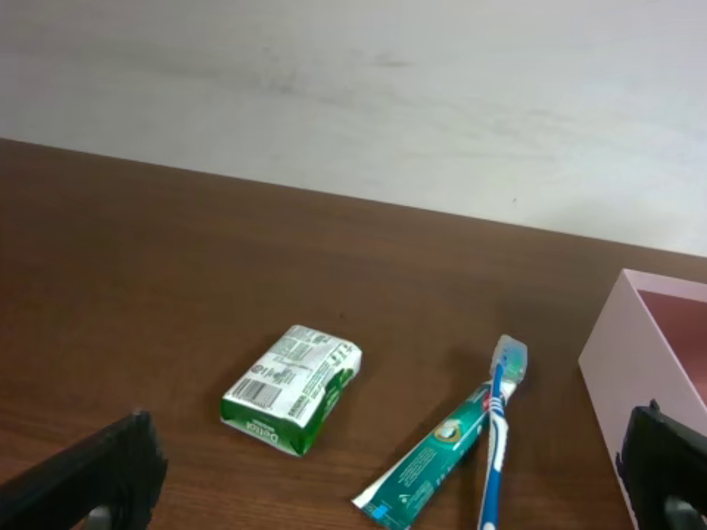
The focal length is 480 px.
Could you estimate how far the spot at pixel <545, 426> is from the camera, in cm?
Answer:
32.2 centimeters
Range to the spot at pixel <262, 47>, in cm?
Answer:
55.1 centimeters
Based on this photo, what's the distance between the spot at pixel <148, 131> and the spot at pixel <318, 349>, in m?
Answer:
0.440 meters
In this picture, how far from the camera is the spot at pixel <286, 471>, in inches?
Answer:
10.9 inches
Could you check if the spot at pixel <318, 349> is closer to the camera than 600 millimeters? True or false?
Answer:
true
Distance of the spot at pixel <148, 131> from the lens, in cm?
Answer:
62.1 centimeters
